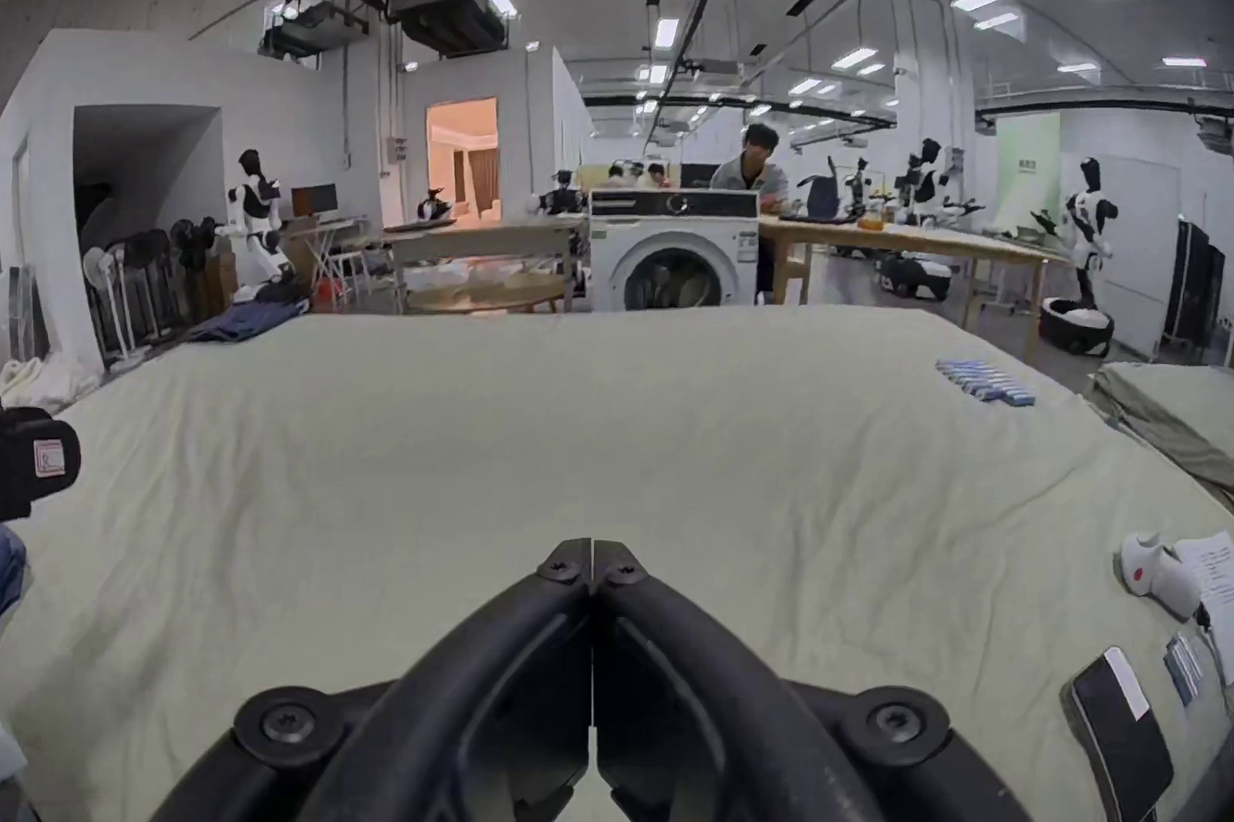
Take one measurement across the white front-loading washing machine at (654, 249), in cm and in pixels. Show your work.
Physical size ≈ 58.3 cm
Edge pixels: (589, 249), (757, 249)
Apparent size = 757 − 589 = 168 px
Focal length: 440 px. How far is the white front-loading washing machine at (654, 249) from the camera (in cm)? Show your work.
Depth = focal length × physical size ÷ apparent size = 440 × 58.3 ÷ 168 = 152.7 cm
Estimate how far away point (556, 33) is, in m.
7.023
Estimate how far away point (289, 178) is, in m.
4.380
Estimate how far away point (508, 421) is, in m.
0.534
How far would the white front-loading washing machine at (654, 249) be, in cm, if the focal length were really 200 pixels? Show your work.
Depth = focal length × physical size ÷ apparent size = 200 × 58.3 ÷ 168 = 69.4 cm
